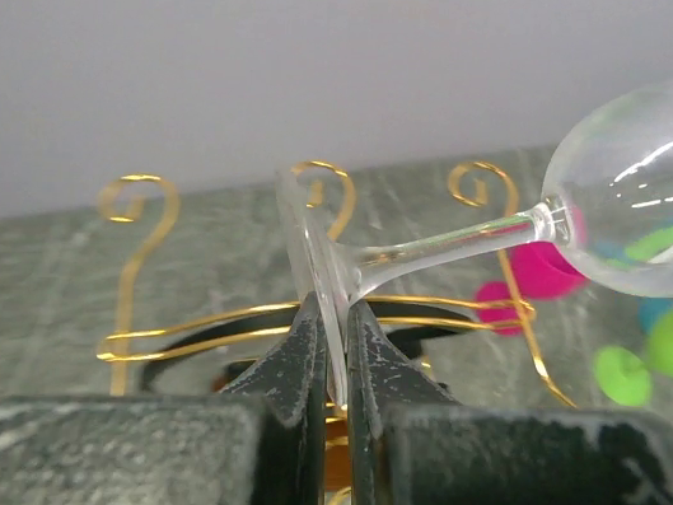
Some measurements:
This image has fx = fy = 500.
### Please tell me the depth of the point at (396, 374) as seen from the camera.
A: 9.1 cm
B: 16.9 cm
A

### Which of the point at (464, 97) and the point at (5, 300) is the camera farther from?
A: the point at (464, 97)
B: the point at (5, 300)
A

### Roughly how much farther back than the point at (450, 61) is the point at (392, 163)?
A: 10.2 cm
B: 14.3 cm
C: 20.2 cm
B

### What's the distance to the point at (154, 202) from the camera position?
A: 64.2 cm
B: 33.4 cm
A

